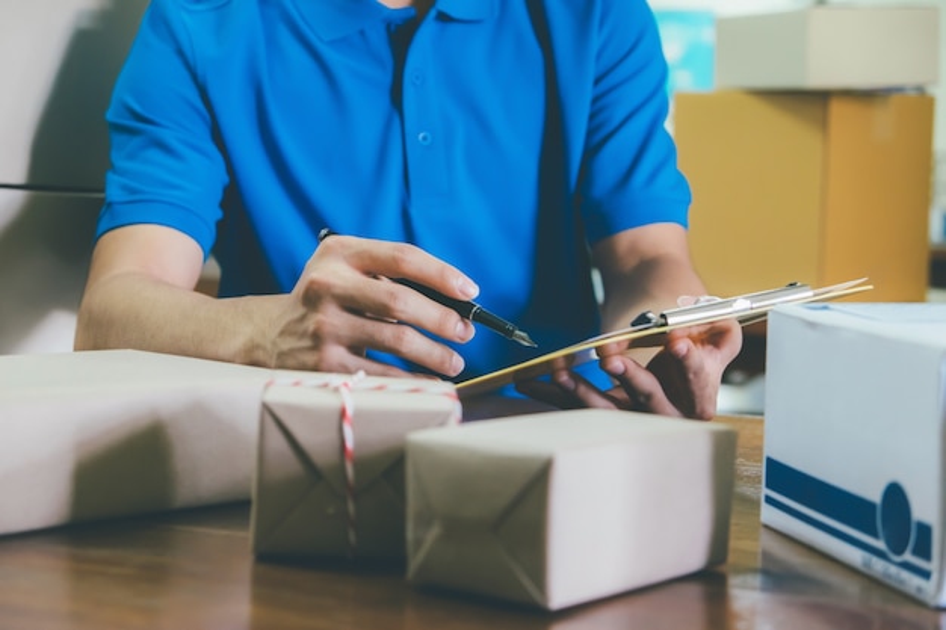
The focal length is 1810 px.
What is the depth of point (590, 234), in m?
1.588
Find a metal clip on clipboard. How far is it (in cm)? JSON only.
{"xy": [724, 307], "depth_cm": 104.1}
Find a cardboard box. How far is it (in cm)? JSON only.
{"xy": [567, 503], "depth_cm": 82.2}
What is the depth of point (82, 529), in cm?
95.8
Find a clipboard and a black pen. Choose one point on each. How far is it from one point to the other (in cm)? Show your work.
Clipboard: at (659, 327), depth ≈ 100.2 cm
Black pen: at (463, 307), depth ≈ 116.5 cm
Difference in the image plane ≈ 11.0 cm
Depth difference = 116.5 − 100.2 = 16.3 cm
Distance = √(difference in the image plane² + depth difference²) = √(11.0² + 16.3²) = 19.7 cm
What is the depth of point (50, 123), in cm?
143.9
